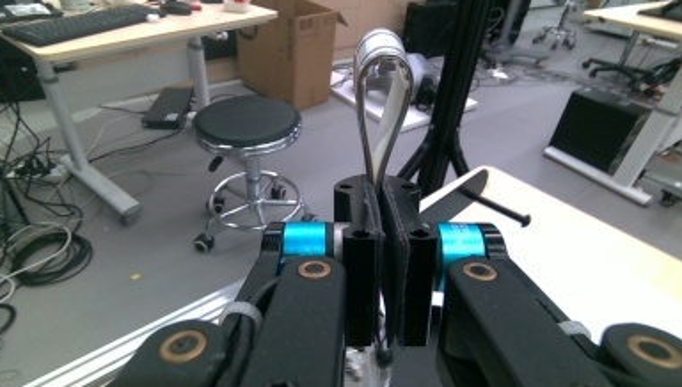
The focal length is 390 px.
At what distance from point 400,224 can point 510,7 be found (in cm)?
390.1

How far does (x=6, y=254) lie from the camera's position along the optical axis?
1178 millimetres

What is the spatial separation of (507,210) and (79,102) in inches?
65.95

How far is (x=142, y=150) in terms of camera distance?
69.30 inches

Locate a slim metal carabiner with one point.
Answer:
(384,103)

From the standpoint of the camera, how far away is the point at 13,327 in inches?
39.80

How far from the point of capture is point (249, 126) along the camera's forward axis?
108.1 cm

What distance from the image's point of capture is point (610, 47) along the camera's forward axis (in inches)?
152.85

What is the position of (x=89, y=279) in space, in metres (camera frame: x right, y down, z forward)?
(-0.764, 0.262, 1.155)

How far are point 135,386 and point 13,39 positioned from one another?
1.40 m

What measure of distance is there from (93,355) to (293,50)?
1655mm

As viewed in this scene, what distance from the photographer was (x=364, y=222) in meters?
0.09

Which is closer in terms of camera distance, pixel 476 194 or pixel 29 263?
pixel 476 194

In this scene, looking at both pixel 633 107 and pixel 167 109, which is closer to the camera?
pixel 633 107

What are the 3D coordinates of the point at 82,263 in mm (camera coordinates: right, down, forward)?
(-815, 221, 1197)

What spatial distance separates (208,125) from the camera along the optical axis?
3.548 feet

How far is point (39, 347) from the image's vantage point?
3.195ft

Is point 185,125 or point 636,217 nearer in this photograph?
point 636,217
